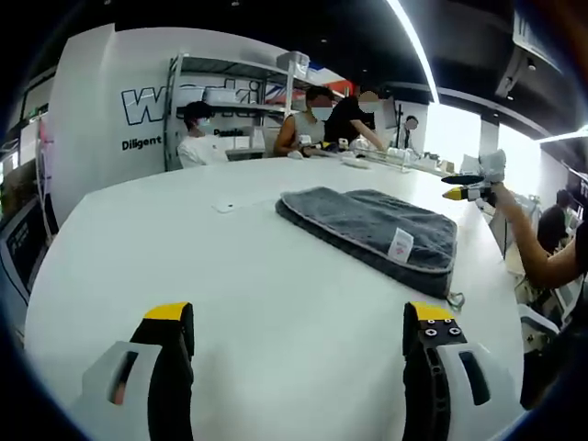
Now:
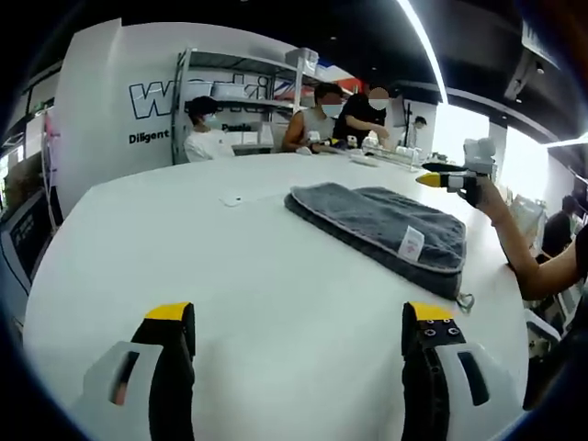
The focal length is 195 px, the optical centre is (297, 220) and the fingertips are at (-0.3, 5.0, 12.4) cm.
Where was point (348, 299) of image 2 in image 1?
[339, 301]
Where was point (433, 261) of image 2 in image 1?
[422, 262]
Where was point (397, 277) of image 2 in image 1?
[386, 279]
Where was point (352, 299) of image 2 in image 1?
[342, 302]
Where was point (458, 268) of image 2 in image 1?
[448, 268]
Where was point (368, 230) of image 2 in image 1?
[357, 234]
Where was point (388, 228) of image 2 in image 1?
[377, 230]
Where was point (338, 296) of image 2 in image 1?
[328, 298]
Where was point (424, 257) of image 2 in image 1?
[413, 258]
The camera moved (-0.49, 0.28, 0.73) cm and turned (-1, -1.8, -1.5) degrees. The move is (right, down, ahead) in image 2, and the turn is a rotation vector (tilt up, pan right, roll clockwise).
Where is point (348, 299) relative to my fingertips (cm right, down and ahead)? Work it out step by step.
Match in image 1: (339, 301)
Lens distortion: small
Without the rotation = (339, 301) rotated by (1, 1.8, 1.5) degrees = (343, 299)
Disparity in x = 343 − 348 = -5 px, too small to triangulate
Depth ≈ 18.0 cm
Right of the camera ≈ 5.2 cm
Down from the camera ≈ 7.9 cm
Offset = (right, down, depth) − fingertips = (5.2, 7.9, 18.0) − (-0.3, 5.0, 12.4) = (5.5, 2.9, 5.6) cm
If I closed now, would that point be between the fingertips? no
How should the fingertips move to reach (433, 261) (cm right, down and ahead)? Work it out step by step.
Match in image 1: (422, 262)
Lens distortion: too large to triangulate
Depth ≈ 20.2 cm
Right of the camera ≈ 17.5 cm
Down from the camera ≈ 5.3 cm
Offset = (right, down, depth) − fingertips = (17.5, 5.3, 20.2) − (-0.3, 5.0, 12.4) = (17.8, 0.3, 7.8) cm
If I closed now, would that point be between the fingertips? no
